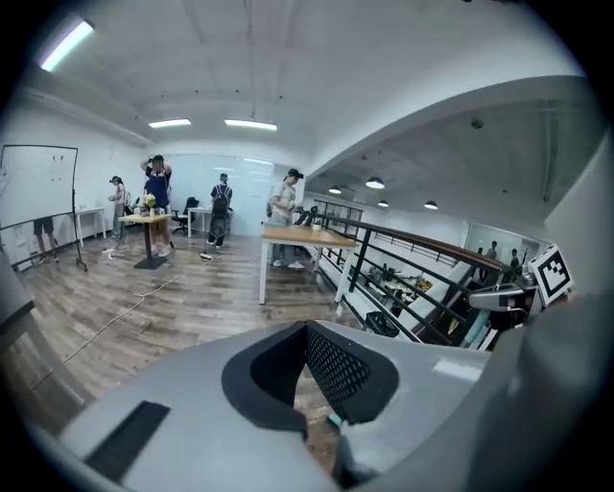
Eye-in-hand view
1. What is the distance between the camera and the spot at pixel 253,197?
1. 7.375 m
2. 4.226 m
2. 4.226 m
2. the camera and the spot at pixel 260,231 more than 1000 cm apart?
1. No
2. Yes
1. No
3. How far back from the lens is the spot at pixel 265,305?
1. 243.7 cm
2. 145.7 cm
2. 145.7 cm
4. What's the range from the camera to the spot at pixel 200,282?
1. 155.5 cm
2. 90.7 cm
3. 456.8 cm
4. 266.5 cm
1. 155.5 cm
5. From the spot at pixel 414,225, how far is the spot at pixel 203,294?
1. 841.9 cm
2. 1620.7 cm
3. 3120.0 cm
1. 841.9 cm
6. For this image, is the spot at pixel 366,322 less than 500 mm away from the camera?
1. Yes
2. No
2. No
